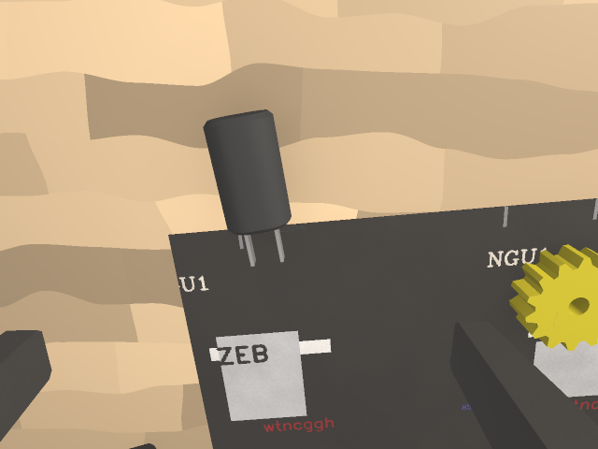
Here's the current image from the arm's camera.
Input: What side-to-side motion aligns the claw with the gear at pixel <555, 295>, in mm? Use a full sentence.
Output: Taken left-right from the claw, the gear at pixel <555, 295> is located 123mm right.
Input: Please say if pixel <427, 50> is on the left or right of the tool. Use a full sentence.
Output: Horizontally, pixel <427, 50> is offset from the gripper to the right.
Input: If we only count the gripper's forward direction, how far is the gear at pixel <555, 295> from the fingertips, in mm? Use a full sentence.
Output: The gripper's remaining advance to be level with the gear at pixel <555, 295> is 85mm.
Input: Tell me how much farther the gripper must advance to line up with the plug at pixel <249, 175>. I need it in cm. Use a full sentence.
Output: For the fingertips to be even with the plug at pixel <249, 175>, the arm must advance 7.8cm.
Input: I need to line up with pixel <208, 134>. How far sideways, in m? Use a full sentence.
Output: Centering the tool tip on pixel <208, 134> calls for a sideways translation of 0.022m left.
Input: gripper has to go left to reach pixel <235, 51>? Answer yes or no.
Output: Yes.
